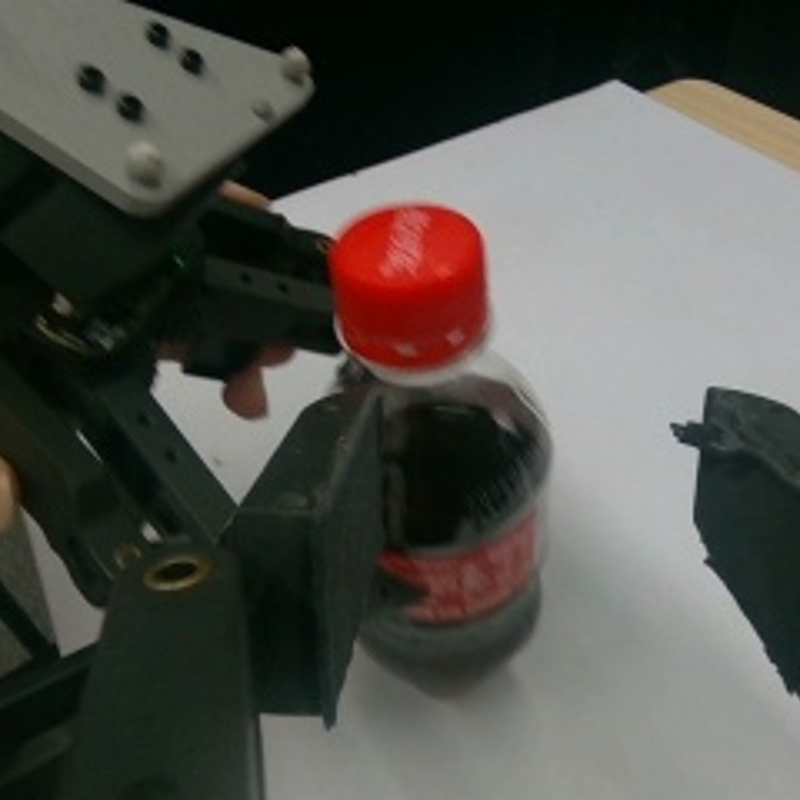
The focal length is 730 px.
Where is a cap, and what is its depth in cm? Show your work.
Location: (405, 255)
Edges: (403, 208), (415, 367)
Apparent size = √((415 − 403)² + (367 − 208)²) = 159 px
True size ≈ 3.3 cm
Depth = focal length × true size / apparent size = 730 × 3.3 / 159 = 15.2 cm
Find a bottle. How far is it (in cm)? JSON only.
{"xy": [455, 608], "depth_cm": 17.5}
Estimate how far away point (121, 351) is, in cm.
15.9
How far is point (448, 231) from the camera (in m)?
0.143
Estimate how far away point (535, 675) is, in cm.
25.9
